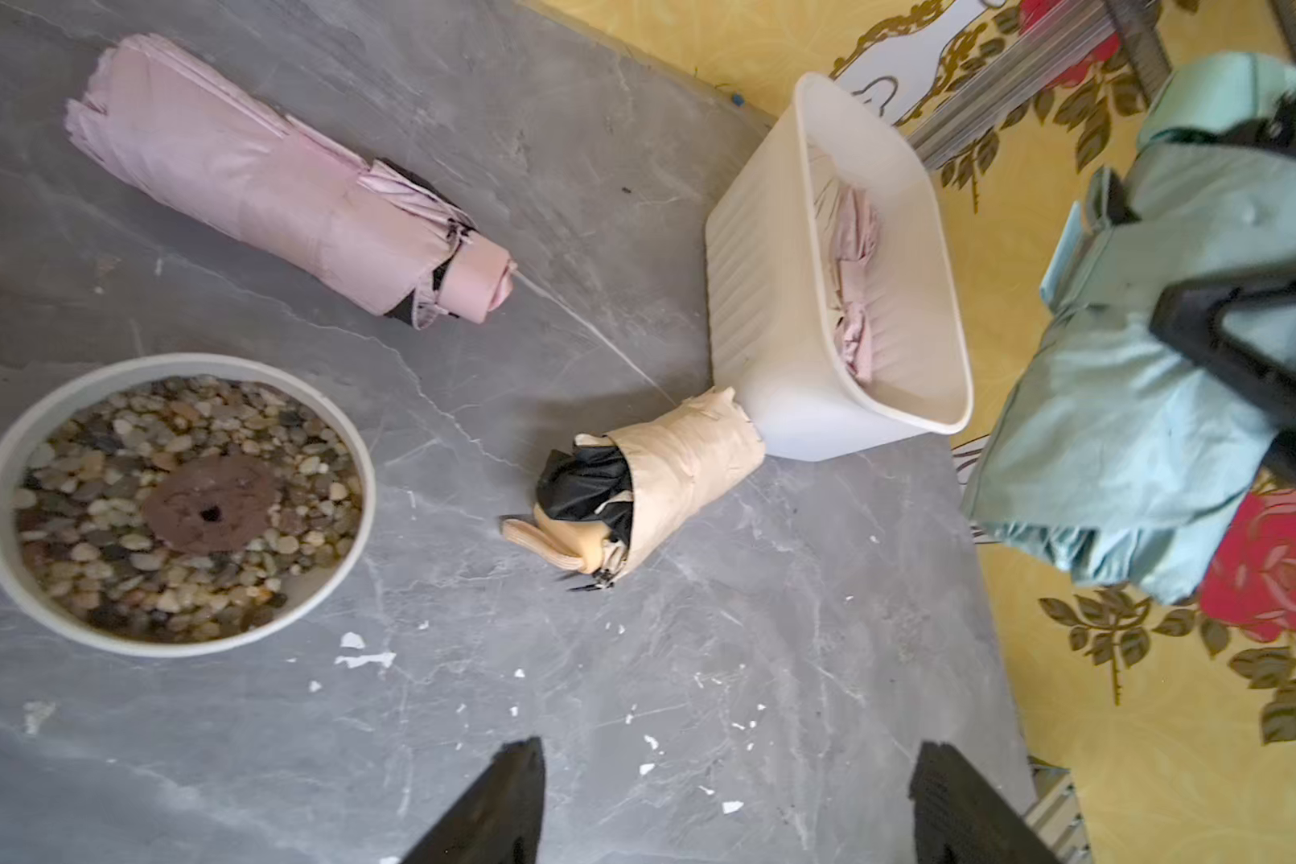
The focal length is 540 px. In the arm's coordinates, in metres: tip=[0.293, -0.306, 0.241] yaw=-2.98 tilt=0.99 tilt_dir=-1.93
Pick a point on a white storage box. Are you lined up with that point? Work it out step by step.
White storage box: at (816, 413)
Where the gripper would land if lowered vertically: (441, 708)
Offset right in the picture: about 0.181 m
Offset up in the picture: about 0.167 m
Picture right, in the arm's axes = (cos(yaw), sin(yaw)) = (cos(-2.98), sin(-2.98)) = (-0.987, -0.161)
Picture up, in the arm's axes = (-sin(yaw), cos(yaw)) = (0.161, -0.987)
Move = offset right * picture right + offset up * picture up = 0.181 * (-0.987, -0.161) + 0.167 * (0.161, -0.987) = (-0.152, -0.194) m
Goal = tip + move = (0.293, -0.306) + (-0.152, -0.194) = (0.141, -0.500) m
Distance to move = sqrt((-0.152)^2 + (-0.194)^2) = 0.246 m
Lined up (within 0.02 m)? 0.246 >= 0.02, so no
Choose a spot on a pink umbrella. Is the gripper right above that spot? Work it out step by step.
Pink umbrella: at (167, 125)
Where the gripper would land if lowered vertically: (441, 708)
Offset right in the picture: about -0.148 m
Offset up in the picture: about 0.216 m
Picture right, in the arm's axes = (cos(yaw), sin(yaw)) = (cos(-2.98), sin(-2.98)) = (-0.987, -0.161)
Picture up, in the arm's axes = (-sin(yaw), cos(yaw)) = (0.161, -0.987)
Move = offset right * picture right + offset up * picture up = -0.148 * (-0.987, -0.161) + 0.216 * (0.161, -0.987) = (0.181, -0.189) m
Goal = tip + move = (0.293, -0.306) + (0.181, -0.189) = (0.474, -0.495) m
Distance to move = sqrt(0.181^2 + (-0.189)^2) = 0.262 m
Lined up (within 0.02 m)? 0.262 >= 0.02, so no
